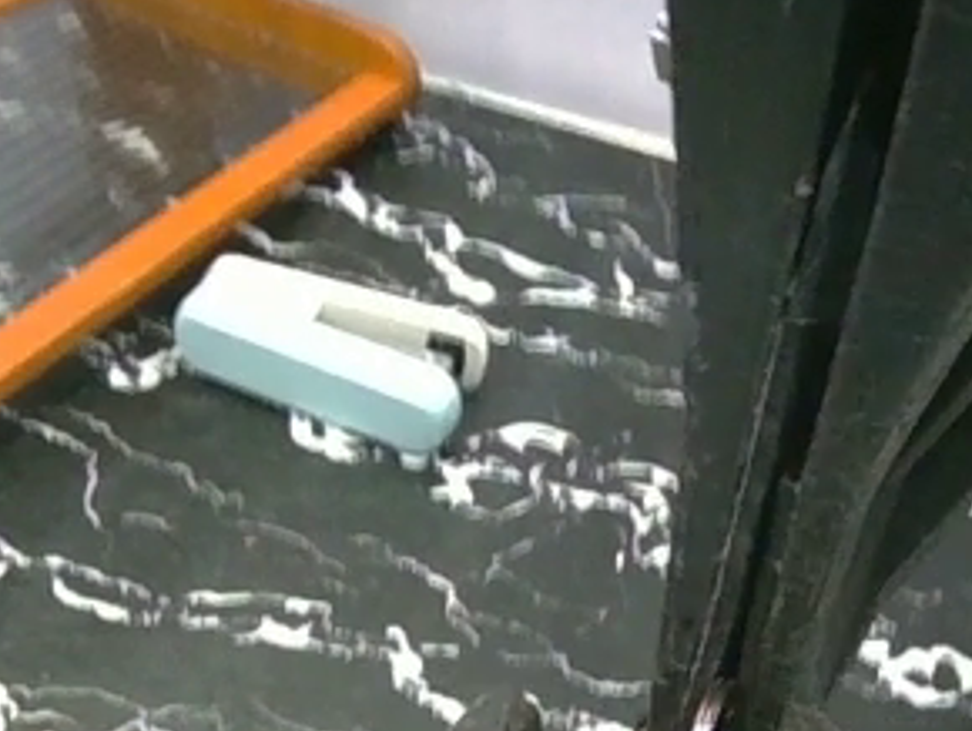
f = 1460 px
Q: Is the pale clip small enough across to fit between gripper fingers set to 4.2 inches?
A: Yes.
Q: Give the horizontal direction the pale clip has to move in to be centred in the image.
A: right
